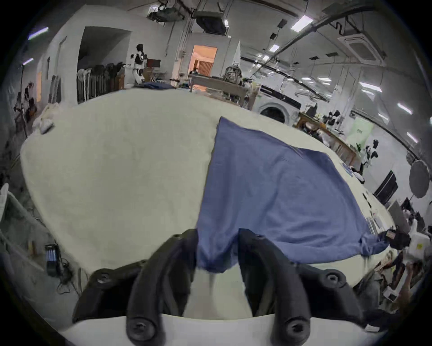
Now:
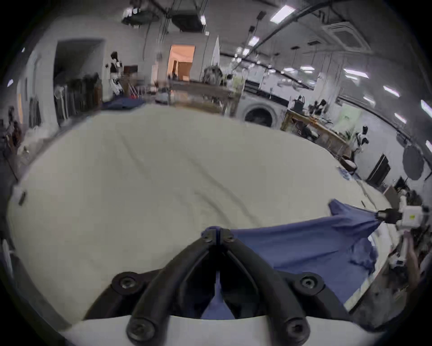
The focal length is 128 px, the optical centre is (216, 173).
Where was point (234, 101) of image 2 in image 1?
[251, 100]
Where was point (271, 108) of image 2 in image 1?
[284, 109]
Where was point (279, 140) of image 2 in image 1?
[288, 131]
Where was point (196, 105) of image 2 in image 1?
[215, 97]
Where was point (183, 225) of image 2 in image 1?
[204, 148]
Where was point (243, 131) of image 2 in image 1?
[256, 118]
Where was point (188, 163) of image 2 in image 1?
[211, 122]
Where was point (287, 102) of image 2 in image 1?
[299, 104]
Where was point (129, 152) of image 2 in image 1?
[162, 109]
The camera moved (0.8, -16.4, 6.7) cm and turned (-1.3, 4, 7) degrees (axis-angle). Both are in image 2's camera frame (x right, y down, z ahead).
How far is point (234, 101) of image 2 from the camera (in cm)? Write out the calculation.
Match in image 1: (251, 100)
Lens distortion: too large to triangulate
Estimated depth ≈ 138.0 cm
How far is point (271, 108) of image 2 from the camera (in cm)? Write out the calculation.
Match in image 1: (284, 109)
Lens distortion: too large to triangulate
Estimated depth ≈ 130.0 cm
